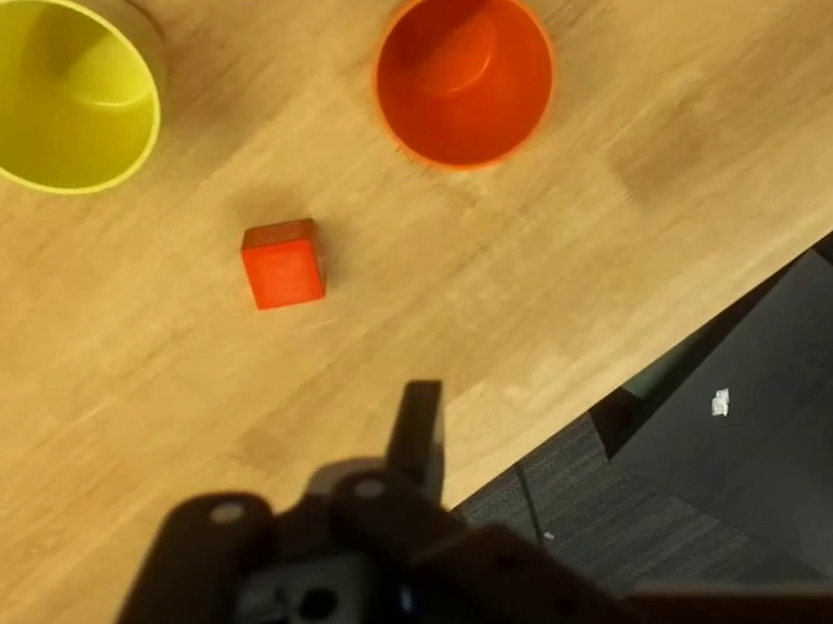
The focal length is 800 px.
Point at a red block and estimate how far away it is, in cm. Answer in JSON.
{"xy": [286, 265], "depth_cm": 41.8}
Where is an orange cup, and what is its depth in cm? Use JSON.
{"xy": [465, 78], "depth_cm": 41.2}
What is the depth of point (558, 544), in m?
1.569
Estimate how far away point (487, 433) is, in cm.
53.4
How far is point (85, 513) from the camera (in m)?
0.512
